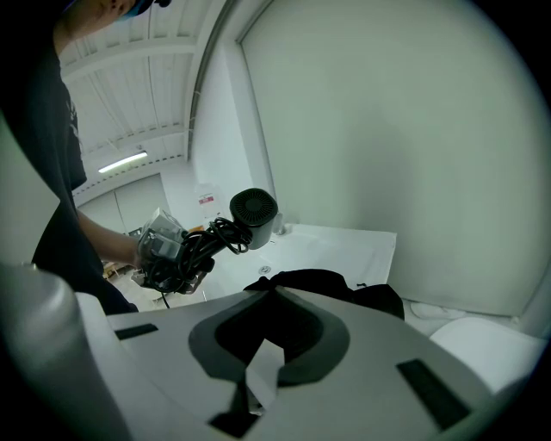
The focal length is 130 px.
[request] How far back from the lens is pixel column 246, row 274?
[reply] 24.7 inches
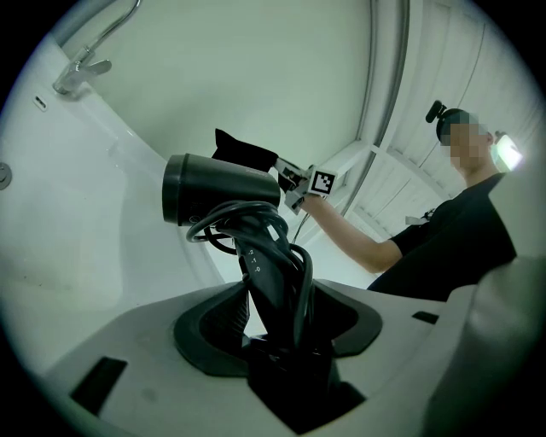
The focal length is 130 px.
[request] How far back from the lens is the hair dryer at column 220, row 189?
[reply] 4.1 inches
